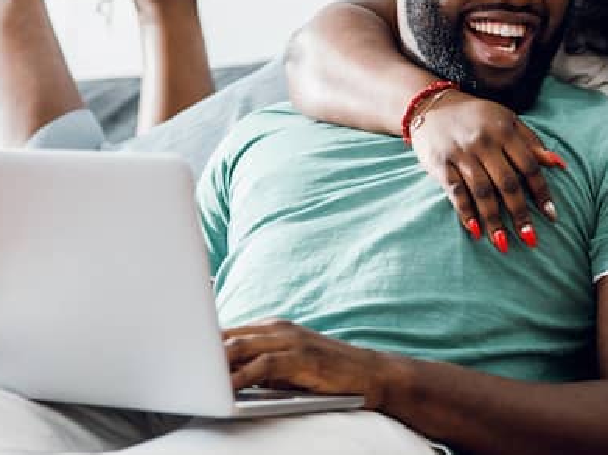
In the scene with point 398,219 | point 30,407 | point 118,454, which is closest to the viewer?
point 118,454

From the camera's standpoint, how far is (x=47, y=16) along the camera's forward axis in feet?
8.66

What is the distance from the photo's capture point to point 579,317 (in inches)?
58.9

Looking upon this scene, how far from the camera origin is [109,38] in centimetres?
311

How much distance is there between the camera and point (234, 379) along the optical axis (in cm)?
123

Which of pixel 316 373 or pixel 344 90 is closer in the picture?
pixel 316 373

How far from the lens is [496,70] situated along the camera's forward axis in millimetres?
1689

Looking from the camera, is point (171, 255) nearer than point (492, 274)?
Yes

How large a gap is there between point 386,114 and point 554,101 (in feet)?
0.64

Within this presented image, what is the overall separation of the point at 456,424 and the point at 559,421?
0.29 feet

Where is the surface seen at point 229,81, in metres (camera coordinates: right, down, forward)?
(-0.13, -0.26, 2.76)

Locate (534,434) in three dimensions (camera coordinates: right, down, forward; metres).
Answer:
(0.19, 0.18, 1.31)

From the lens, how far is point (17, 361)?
4.18 ft

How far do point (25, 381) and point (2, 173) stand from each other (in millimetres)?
198

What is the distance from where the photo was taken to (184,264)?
1.11m

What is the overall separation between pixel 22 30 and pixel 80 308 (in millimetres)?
1512

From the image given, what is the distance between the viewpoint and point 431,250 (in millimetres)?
1480

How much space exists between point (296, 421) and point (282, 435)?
30 mm

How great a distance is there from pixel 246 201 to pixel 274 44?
130 cm

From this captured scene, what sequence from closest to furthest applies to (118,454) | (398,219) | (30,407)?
(118,454), (30,407), (398,219)

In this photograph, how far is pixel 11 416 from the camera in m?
1.22

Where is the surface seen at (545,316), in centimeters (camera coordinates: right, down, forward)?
(23, 8, 147)
